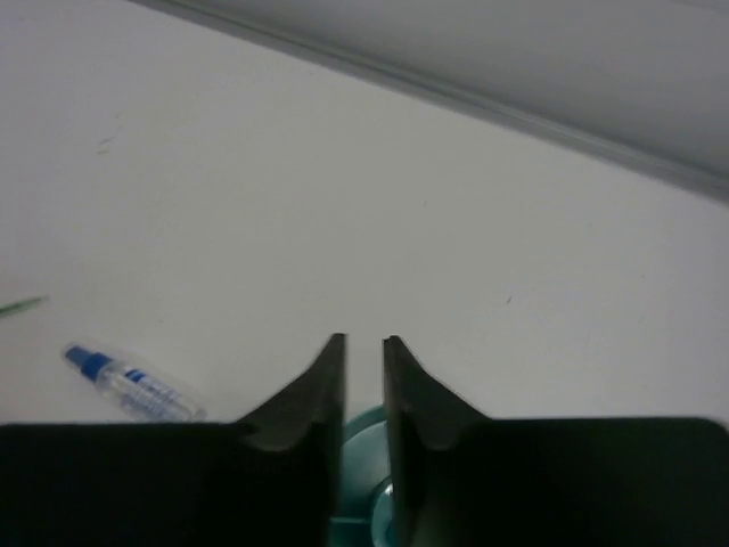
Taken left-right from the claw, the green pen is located thirteen inches to the left.
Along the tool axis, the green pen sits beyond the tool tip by seven inches.
